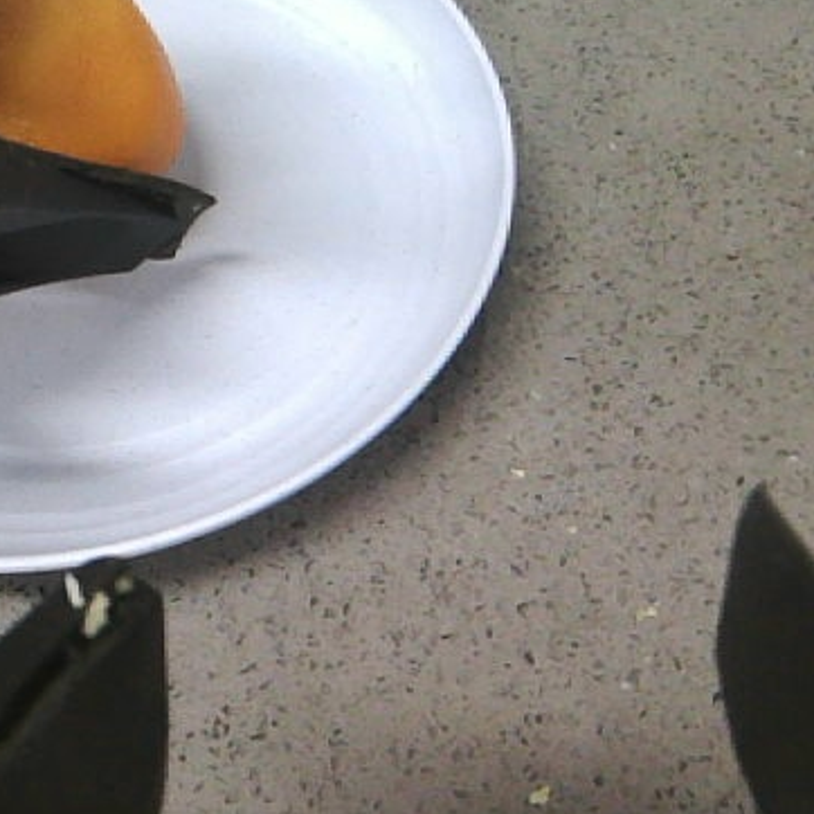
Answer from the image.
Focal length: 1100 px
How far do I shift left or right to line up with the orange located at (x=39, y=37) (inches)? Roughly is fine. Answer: Left 3 in
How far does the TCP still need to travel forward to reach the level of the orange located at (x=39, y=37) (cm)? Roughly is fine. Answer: 15 cm
